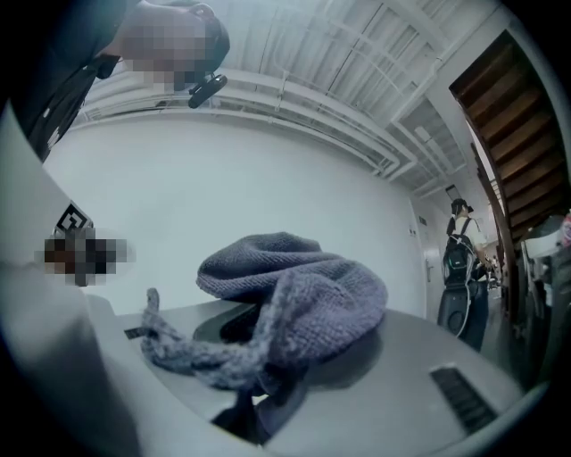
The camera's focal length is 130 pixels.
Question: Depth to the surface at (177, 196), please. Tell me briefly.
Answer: 75.0 centimetres.

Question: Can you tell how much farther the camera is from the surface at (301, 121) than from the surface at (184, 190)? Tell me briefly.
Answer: Close to 39.6 centimetres.

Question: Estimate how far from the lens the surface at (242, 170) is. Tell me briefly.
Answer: 96.8 centimetres from the camera.

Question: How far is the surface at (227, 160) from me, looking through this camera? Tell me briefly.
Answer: 95.6 centimetres.

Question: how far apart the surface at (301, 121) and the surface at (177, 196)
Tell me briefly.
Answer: 131.0 centimetres

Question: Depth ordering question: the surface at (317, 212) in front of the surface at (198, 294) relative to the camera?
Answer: No

